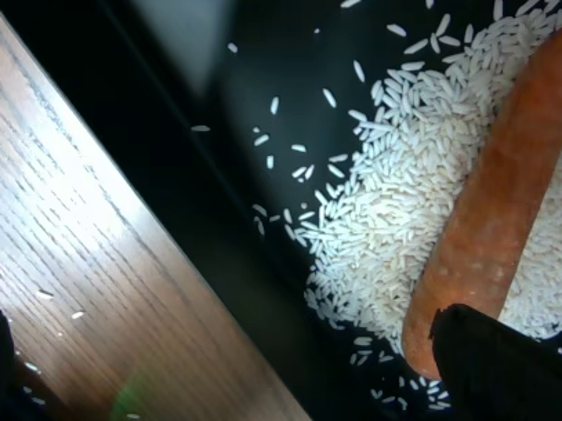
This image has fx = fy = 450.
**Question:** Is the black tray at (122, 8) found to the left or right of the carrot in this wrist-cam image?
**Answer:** left

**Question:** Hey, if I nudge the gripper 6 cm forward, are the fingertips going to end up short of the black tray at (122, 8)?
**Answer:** yes

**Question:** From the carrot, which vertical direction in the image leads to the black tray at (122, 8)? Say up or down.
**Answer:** up

